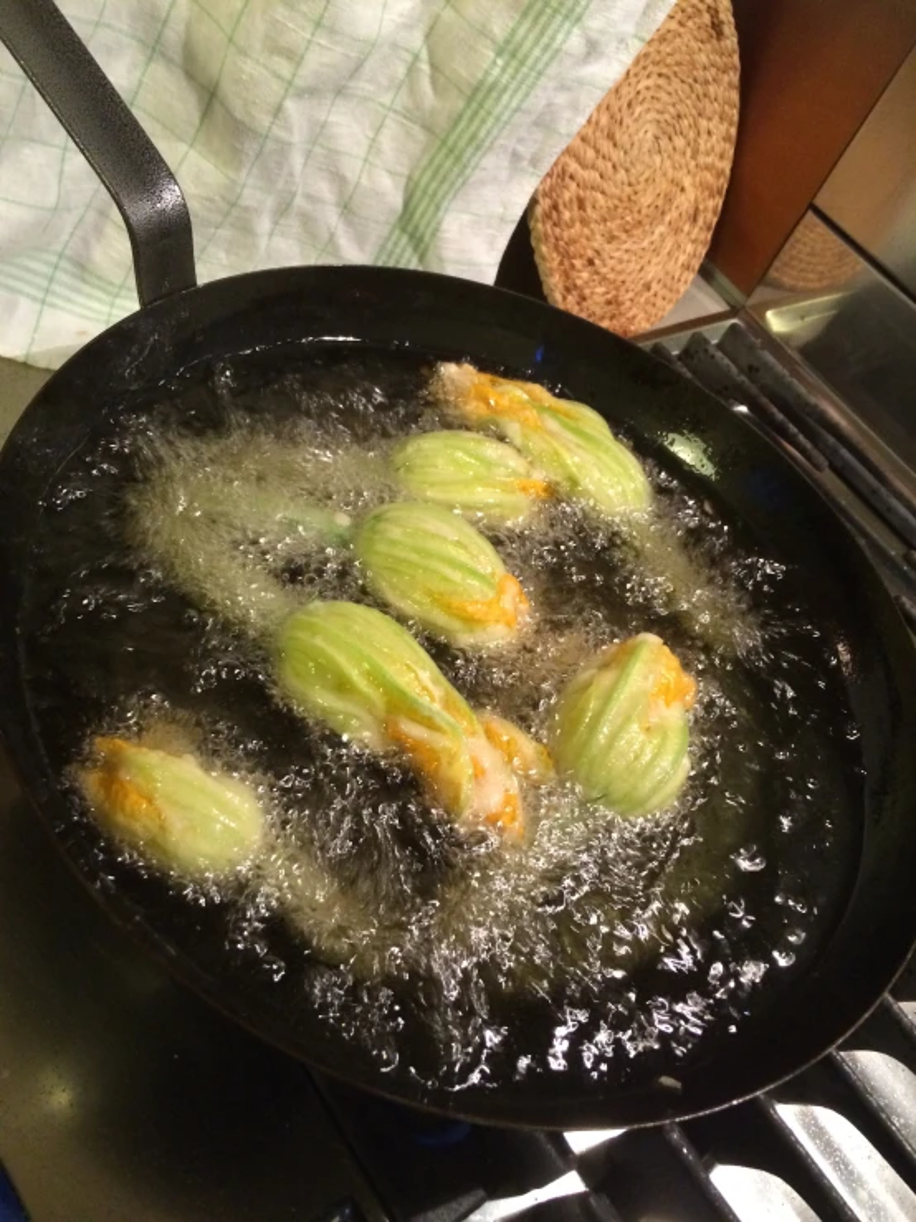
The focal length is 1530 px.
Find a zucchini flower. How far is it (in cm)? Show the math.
Pixel: (395, 708)
Edge pixels: (293, 615), (521, 821)
Size in pixels = sqrt((521 - 293)**2 + (821 - 615)**2) = 307 px
Physical size ~ 9.0 cm
Depth = focal length * physical size / size in pixels = 1530 * 9.0 / 307 = 44.9 cm
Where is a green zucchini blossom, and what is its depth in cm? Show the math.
Pixel: (551, 439)
Edge pixels: (440, 366), (650, 501)
Size in pixels = sqrt((650 - 440)**2 + (501 - 366)**2) = 250 px
Physical size ~ 8.8 cm
Depth = focal length * physical size / size in pixels = 1530 * 8.8 / 250 = 53.9 cm
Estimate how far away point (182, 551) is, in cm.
47.0
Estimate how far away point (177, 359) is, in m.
0.509
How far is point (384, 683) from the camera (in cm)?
45.0
